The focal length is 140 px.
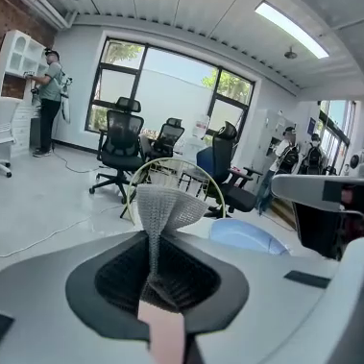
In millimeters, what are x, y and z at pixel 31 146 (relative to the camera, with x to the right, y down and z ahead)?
(-2665, -554, 1708)

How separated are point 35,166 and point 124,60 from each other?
8.592ft

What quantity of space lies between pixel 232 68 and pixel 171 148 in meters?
2.234

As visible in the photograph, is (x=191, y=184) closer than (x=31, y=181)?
No

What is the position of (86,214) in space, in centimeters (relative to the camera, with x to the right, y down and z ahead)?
(-83.6, 32.1, 112.1)

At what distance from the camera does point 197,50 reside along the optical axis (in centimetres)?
215.3

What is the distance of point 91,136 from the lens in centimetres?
245.3

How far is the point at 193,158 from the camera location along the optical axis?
2.628m

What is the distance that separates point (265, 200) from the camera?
8.153ft

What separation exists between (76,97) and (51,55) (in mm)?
971

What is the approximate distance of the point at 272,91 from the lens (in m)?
2.756

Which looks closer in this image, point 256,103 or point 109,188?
point 109,188

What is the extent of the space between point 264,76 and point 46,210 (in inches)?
168.00

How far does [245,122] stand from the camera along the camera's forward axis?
10.309 ft

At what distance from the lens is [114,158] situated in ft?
4.585

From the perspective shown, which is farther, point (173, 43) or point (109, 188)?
point (173, 43)

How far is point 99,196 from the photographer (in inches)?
56.50
